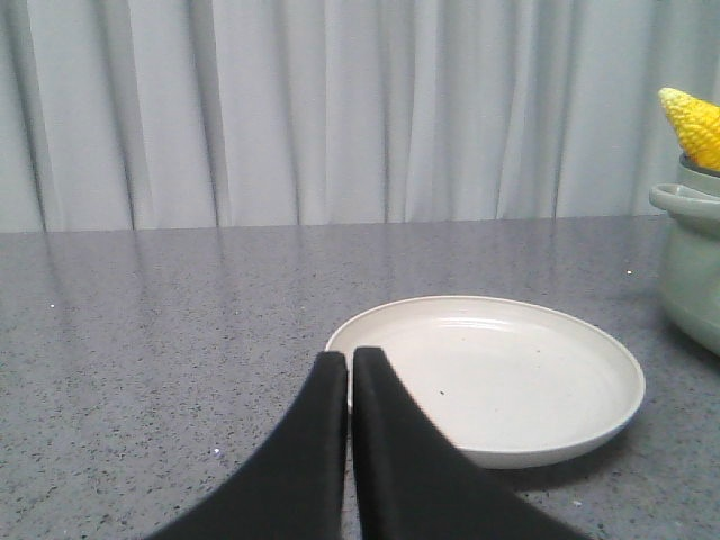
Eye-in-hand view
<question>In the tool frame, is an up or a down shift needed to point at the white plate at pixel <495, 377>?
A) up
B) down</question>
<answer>B) down</answer>
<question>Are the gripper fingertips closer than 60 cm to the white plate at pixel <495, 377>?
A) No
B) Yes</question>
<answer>B) Yes</answer>
